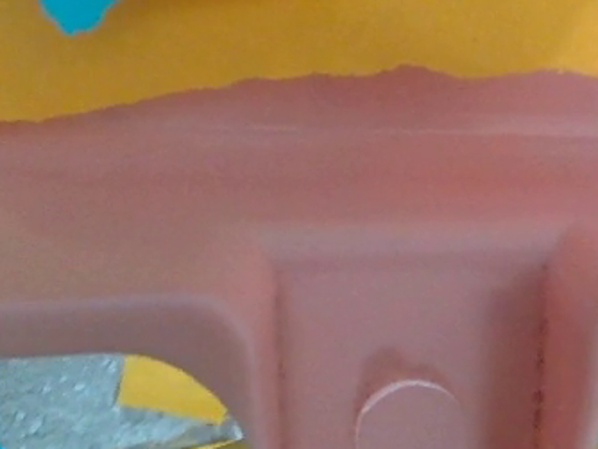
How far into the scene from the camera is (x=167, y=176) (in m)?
0.069

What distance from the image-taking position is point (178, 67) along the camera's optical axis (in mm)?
75

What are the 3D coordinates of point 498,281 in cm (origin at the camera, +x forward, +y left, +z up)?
(5.4, -1.6, -0.5)

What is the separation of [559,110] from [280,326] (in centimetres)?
3.9

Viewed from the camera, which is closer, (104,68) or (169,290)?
(169,290)

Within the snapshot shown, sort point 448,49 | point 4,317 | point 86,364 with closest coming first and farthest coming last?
1. point 4,317
2. point 448,49
3. point 86,364

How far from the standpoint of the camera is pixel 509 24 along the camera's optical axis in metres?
0.070

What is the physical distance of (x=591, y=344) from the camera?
1.94 inches

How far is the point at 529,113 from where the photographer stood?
7.2 cm

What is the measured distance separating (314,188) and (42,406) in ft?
0.955

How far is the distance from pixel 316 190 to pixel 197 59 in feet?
0.073

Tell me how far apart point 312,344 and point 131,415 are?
0.298 m

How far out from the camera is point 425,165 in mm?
66

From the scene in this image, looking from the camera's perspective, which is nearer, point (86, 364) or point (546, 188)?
point (546, 188)

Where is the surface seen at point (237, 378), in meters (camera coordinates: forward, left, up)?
(0.053, 0.004, -0.011)

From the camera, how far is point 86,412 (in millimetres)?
327

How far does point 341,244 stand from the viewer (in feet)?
0.181

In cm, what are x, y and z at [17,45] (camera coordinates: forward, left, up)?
(7.5, 2.8, 1.8)

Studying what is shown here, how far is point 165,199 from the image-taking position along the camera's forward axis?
2.55 inches

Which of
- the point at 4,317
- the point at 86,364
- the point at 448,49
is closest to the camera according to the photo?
the point at 4,317

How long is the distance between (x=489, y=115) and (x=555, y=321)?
0.028 meters

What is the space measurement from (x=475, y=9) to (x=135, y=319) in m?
0.045

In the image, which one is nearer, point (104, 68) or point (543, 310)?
point (543, 310)
